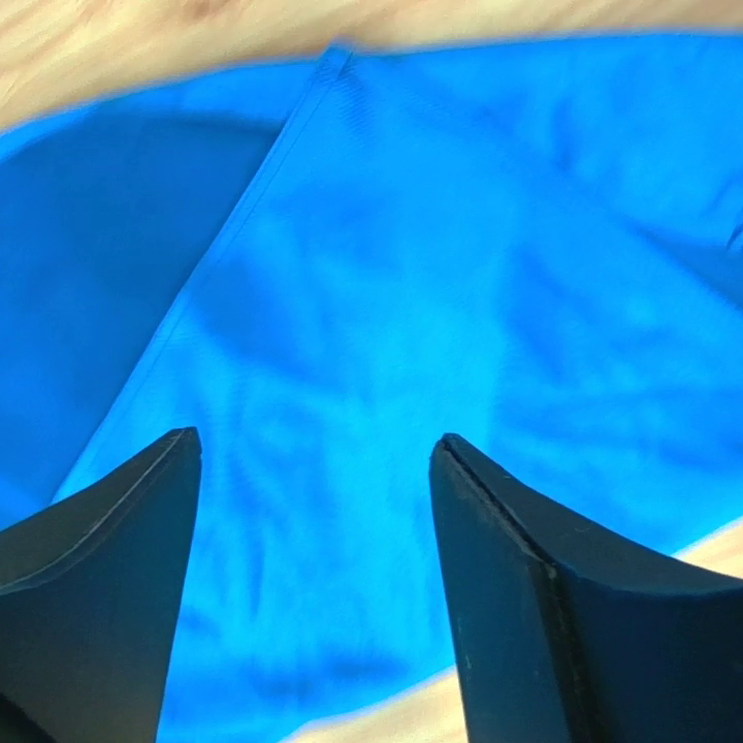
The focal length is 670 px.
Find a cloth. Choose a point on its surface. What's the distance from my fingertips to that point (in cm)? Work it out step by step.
Where the fingertips would meet: at (310, 446), depth ≈ 14.9 cm
Cloth: at (333, 256), depth ≈ 24.5 cm
Forward = object depth - fingertip depth = 24.5 - 14.9 = 9.6 cm
Right of the fingertips ≈ 0.8 cm
Down from the fingertips ≈ -5.9 cm
Total distance = sqrt(forward^2 + right^2 + down^2) = sqrt(9.6^2 + 0.8^2 + (-5.9)^2) = 11.3 cm
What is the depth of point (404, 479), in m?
0.272
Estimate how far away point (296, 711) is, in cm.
31.4
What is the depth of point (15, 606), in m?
0.062
